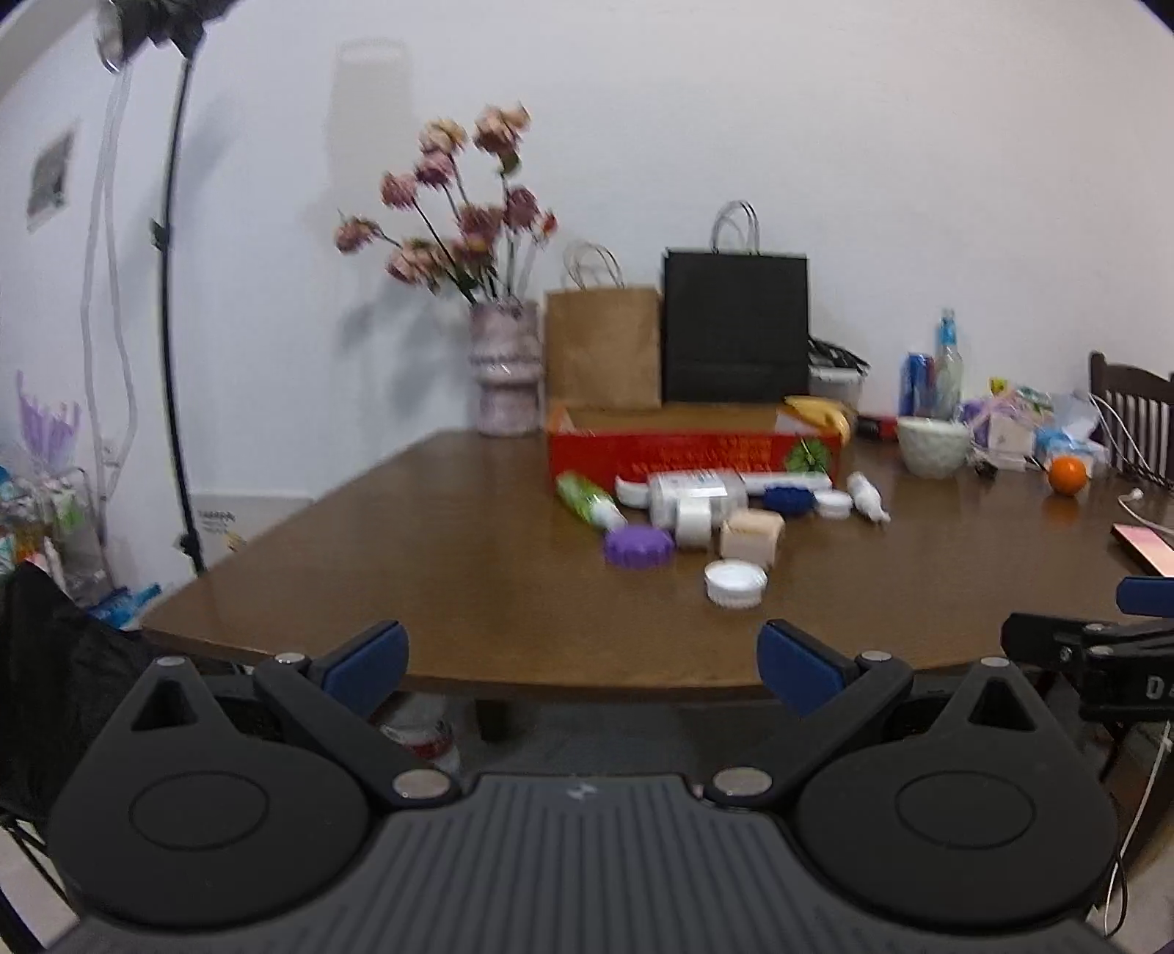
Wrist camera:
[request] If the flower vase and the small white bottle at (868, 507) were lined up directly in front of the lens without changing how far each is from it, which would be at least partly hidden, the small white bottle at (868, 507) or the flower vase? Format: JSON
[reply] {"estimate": "the flower vase"}
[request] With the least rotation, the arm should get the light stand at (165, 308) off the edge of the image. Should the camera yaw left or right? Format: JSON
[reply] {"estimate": "right"}
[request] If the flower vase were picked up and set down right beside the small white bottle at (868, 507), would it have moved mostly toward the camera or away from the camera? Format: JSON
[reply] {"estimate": "toward the camera"}
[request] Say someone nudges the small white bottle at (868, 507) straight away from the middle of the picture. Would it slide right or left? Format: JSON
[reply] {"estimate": "right"}
